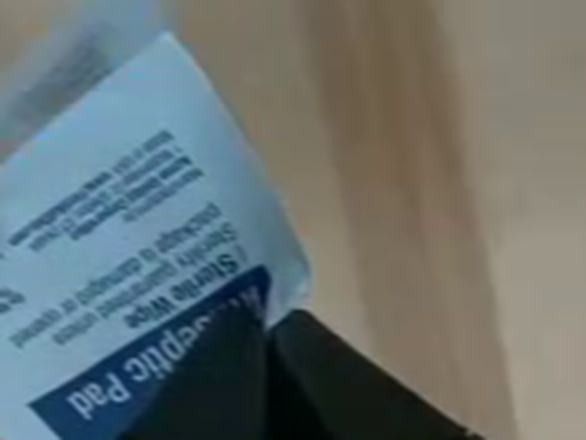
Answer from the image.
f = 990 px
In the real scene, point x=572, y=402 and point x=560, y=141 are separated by 0.04 m, point to point.
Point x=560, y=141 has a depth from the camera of 0.14 m.
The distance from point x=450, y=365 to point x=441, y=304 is 0.01 m.
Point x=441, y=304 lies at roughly 0.15 m from the camera.
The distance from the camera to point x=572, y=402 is 0.16 m.
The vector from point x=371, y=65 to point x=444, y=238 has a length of 0.03 m.
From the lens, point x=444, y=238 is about 0.15 m away.
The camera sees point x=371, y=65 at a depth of 0.14 m.
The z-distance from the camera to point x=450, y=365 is 0.16 m.
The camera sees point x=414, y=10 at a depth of 0.14 m.
